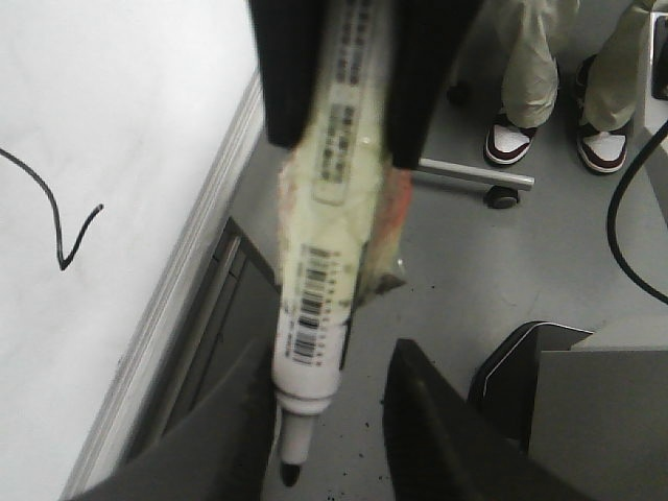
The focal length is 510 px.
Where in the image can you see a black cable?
(613,232)

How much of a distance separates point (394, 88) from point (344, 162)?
0.014 m

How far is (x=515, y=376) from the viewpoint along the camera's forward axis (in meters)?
0.900

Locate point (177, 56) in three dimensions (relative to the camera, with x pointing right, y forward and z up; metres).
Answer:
(-0.085, 0.283, 0.094)

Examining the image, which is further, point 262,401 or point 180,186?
point 180,186

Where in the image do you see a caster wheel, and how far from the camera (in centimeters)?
(503,194), 114.5 centimeters

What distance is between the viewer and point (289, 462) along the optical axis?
108 millimetres

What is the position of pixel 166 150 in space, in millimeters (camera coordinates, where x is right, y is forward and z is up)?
(-90, 276, 42)

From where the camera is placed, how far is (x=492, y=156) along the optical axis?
1.186 metres

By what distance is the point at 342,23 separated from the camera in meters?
0.080

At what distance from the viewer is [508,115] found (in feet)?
3.737

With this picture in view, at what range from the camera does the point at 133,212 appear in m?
0.262

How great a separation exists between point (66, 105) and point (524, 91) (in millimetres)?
972

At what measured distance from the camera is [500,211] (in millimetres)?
1165

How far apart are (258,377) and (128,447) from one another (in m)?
0.200

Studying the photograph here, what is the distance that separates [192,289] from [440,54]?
0.756ft

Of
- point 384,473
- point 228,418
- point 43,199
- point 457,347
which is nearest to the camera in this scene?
point 228,418

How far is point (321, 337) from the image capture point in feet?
0.313

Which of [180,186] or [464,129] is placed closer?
[180,186]
